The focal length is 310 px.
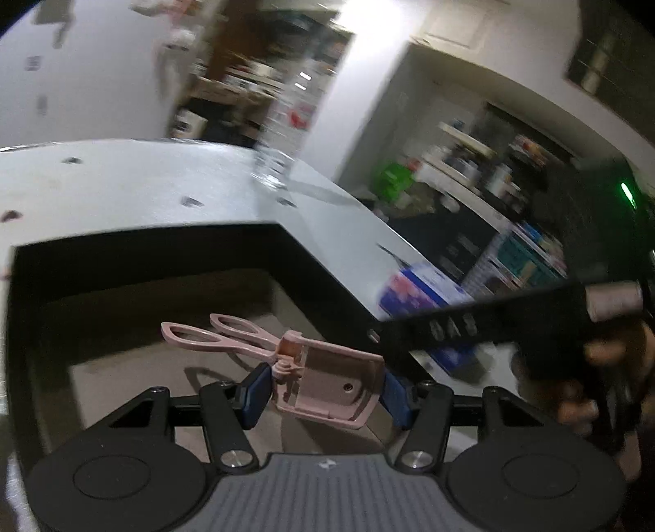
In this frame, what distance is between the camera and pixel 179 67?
0.808 m

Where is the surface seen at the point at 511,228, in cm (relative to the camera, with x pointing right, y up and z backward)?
(83.1, 31.5, -117.0)

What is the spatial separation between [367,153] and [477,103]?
0.802 metres

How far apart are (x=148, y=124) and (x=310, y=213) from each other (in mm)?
977

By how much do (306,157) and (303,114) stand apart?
1.630 m

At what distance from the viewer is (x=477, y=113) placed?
4.802 feet

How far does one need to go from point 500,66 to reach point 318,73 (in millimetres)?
1230

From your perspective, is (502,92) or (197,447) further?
(502,92)

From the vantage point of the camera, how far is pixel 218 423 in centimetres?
7.5

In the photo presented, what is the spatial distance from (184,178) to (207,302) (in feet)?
0.840

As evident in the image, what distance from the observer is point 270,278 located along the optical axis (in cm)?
23.8

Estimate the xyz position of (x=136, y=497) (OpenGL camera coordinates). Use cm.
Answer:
(-3.6, -3.8, -4.1)

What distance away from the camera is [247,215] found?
14.13 inches

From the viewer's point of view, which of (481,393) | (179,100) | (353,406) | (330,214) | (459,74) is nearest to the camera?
(353,406)

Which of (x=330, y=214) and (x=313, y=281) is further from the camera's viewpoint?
(x=330, y=214)

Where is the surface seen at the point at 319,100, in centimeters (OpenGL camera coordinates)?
(-1.1, 31.3, -41.1)

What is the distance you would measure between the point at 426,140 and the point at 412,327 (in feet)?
6.766

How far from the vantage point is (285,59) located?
2.404 meters

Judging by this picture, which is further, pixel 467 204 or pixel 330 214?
pixel 467 204

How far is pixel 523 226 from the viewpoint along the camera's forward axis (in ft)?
3.872

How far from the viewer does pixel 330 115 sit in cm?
169.6

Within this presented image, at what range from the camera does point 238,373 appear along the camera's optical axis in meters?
0.188

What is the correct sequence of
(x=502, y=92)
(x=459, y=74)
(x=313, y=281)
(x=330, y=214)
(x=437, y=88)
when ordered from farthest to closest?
(x=437, y=88) → (x=459, y=74) → (x=502, y=92) → (x=330, y=214) → (x=313, y=281)
